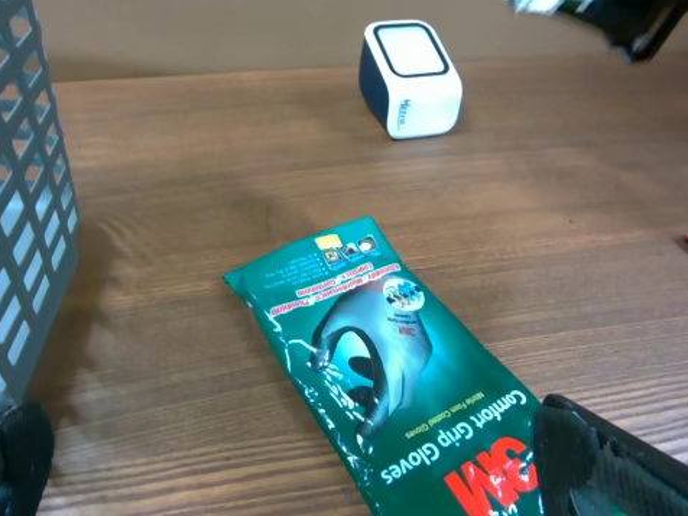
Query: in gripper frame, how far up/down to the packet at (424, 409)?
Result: 13.8 cm down.
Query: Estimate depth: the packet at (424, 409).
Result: 28.6 cm.
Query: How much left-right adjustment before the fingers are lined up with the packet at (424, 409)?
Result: 7.9 cm to the right.
